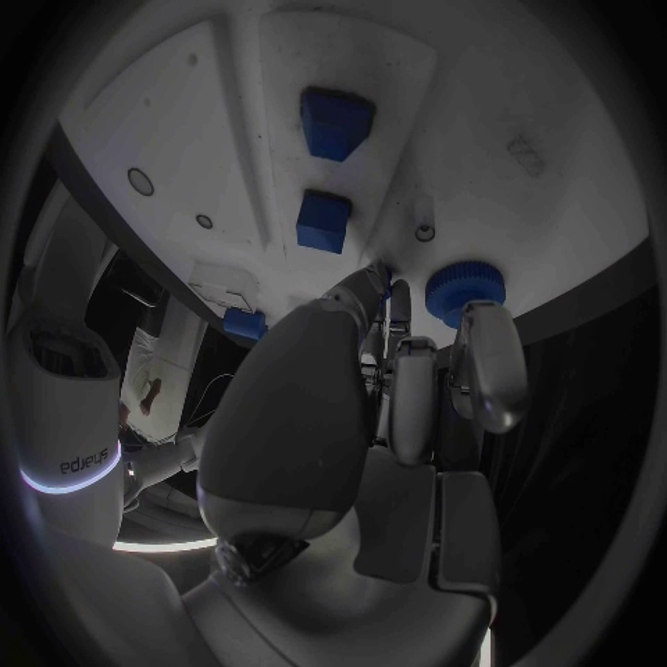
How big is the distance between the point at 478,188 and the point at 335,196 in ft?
0.215

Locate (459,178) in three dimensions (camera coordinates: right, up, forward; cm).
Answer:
(5.2, 5.4, 6.0)

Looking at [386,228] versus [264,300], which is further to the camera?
[264,300]

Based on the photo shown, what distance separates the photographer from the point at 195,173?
65 mm

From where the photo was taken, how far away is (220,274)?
0.158m

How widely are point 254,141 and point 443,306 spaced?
0.140 metres

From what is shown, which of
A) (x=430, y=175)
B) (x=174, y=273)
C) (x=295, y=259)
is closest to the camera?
(x=430, y=175)

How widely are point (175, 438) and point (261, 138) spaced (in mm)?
652

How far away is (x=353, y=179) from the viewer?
67 millimetres

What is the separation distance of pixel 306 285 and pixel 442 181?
129 mm

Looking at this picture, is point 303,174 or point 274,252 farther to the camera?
point 274,252

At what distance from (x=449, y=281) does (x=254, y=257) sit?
0.145 meters

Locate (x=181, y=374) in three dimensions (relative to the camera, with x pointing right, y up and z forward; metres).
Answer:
(-1.264, -0.256, 1.211)

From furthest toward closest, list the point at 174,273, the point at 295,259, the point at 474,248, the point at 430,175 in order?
the point at 174,273
the point at 295,259
the point at 474,248
the point at 430,175

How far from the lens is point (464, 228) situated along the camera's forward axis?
8.1 centimetres

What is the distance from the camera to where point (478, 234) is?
0.264 ft

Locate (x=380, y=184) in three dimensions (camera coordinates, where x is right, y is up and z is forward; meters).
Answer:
(0.017, 0.049, 0.067)

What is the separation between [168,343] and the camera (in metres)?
1.071

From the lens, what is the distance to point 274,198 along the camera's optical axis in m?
0.090

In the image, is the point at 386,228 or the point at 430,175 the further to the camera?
the point at 386,228

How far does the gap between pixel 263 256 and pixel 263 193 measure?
0.056m

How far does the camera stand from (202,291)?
0.169m

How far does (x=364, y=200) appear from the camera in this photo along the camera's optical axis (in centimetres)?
7.5
